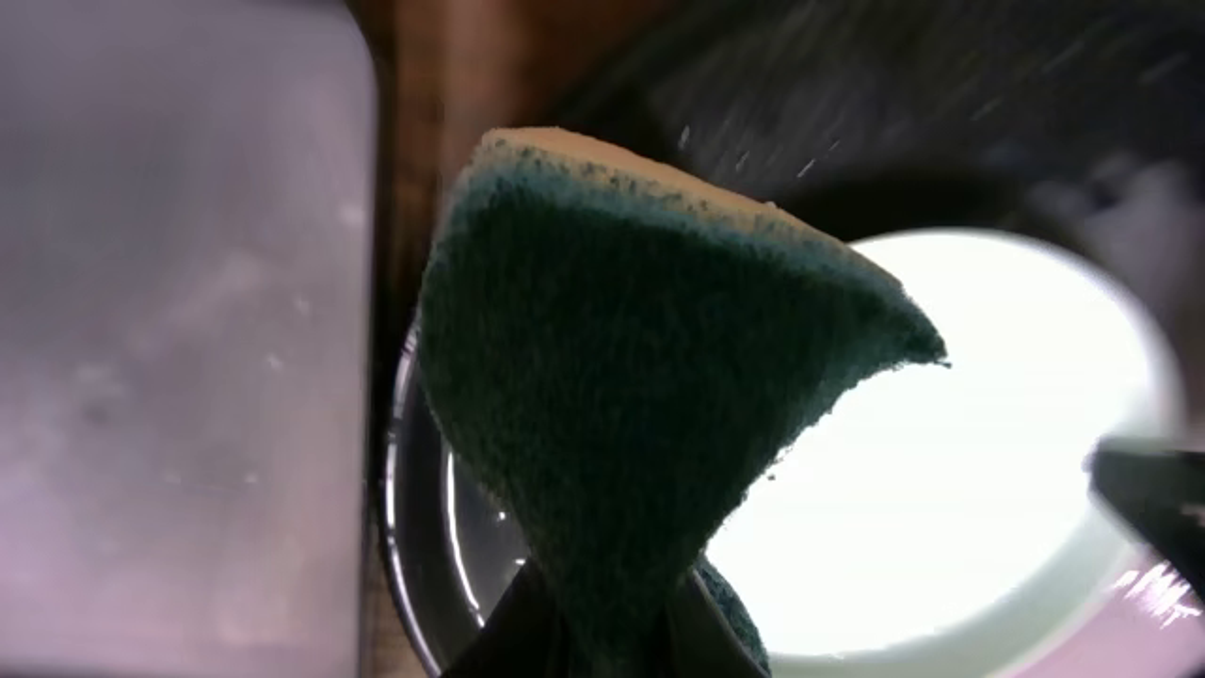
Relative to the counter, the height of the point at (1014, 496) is 0.0cm.
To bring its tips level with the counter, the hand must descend 9.8cm.
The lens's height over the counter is 17.4cm.
